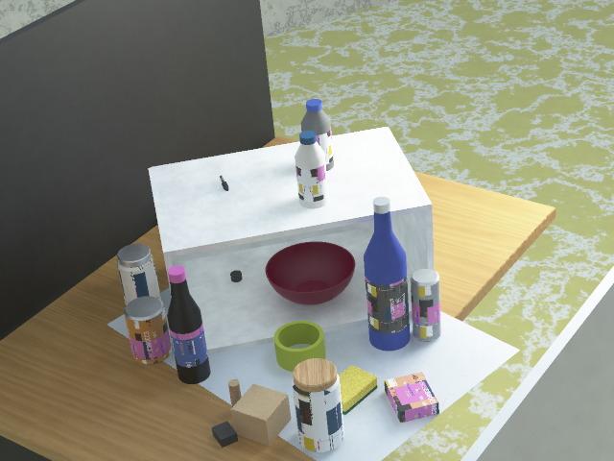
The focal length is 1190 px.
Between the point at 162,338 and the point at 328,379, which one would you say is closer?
the point at 328,379

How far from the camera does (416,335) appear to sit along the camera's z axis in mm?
2212

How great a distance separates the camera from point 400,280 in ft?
6.978

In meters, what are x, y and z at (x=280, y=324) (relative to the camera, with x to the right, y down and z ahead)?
(-0.050, 0.178, 2.278)

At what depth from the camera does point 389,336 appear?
2183 millimetres

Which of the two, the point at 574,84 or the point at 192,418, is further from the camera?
the point at 574,84

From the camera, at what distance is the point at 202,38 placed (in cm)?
264.2

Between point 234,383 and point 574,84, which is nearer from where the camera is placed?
point 234,383

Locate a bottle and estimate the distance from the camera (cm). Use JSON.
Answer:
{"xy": [386, 283], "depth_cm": 211.9}

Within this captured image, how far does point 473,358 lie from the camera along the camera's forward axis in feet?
7.092

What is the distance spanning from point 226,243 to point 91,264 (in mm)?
515

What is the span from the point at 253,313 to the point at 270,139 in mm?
750

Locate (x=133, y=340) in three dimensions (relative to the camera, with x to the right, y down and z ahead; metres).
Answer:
(-0.319, 0.203, 2.202)

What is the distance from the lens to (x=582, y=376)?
2.084 m

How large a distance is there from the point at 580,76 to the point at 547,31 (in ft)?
1.631

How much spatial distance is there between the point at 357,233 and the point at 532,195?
6.373ft

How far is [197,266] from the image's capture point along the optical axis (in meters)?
2.469

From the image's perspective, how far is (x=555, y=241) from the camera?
4062 mm
